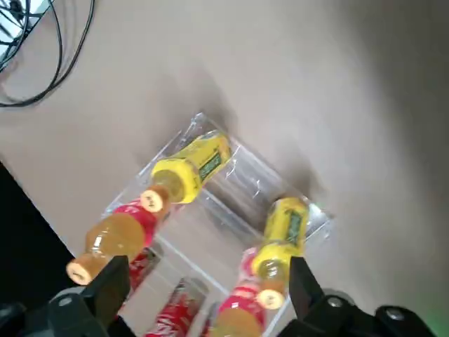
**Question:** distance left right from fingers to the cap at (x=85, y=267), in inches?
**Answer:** Left by 5.6 in

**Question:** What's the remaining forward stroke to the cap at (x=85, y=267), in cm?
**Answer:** 12.0 cm

